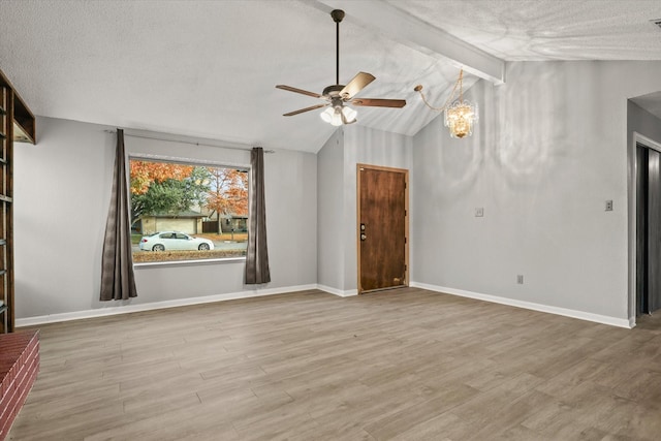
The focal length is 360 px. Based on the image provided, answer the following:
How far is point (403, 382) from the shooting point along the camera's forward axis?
8.78ft

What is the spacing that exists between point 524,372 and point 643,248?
127 inches

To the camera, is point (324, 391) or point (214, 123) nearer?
point (324, 391)

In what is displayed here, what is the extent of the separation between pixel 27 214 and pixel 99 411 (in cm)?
311

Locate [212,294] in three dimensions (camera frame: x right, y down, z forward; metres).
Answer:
(-1.78, 1.12, 5.46)

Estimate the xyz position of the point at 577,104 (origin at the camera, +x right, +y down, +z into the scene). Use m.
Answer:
(3.04, -1.42, 4.45)

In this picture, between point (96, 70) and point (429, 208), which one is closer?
point (96, 70)

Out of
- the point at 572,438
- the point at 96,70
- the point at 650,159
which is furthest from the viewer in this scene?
the point at 650,159

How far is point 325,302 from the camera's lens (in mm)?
5375

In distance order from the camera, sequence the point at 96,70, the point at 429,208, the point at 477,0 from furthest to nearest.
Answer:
the point at 429,208
the point at 96,70
the point at 477,0

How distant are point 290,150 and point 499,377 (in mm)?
4589

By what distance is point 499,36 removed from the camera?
157 inches

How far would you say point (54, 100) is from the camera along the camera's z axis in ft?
13.4

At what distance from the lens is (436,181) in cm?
619

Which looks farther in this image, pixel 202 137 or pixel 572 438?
pixel 202 137

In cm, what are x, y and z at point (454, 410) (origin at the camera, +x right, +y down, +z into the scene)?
(79, 120, 229)

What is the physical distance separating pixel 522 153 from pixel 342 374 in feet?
13.0

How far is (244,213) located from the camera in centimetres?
590

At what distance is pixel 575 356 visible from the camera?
10.4 ft

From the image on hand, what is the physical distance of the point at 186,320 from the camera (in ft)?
14.5

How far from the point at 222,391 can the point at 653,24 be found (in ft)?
14.2

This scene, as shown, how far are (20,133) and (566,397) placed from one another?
5622mm

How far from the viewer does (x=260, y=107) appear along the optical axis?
4.96m
